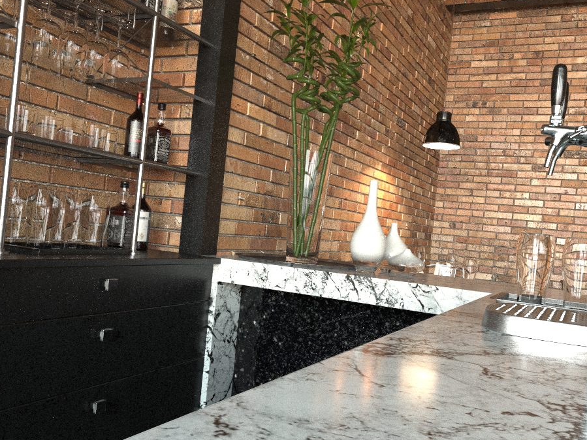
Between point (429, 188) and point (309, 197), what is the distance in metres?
3.62

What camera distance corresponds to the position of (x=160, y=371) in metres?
2.25

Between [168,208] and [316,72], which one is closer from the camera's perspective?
[168,208]

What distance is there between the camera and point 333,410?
0.52 m

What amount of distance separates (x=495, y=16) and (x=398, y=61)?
203cm

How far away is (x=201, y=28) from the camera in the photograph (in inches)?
102

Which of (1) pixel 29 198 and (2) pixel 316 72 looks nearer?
(1) pixel 29 198

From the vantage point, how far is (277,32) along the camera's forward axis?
279cm

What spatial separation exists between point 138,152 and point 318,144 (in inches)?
55.0

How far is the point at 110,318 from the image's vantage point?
1986 millimetres

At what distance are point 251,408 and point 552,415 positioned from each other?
299 millimetres

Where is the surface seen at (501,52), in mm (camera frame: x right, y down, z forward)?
(2182, -1754, 6034)

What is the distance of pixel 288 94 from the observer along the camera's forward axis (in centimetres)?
314

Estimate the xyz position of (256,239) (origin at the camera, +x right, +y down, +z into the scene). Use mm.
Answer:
(-190, 102, 2971)

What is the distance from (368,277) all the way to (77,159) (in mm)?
1277

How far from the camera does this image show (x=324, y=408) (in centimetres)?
52

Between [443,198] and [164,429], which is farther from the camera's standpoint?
[443,198]

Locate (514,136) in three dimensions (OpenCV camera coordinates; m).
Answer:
(2.28, -0.86, 5.93)

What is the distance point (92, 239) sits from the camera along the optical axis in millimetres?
2113

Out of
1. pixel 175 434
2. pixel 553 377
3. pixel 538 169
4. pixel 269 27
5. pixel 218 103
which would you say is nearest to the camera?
pixel 175 434

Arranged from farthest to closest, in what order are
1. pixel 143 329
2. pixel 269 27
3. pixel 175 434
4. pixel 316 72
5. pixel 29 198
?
1. pixel 316 72
2. pixel 269 27
3. pixel 143 329
4. pixel 29 198
5. pixel 175 434

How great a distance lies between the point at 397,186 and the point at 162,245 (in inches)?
111

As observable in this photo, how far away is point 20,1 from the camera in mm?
1741
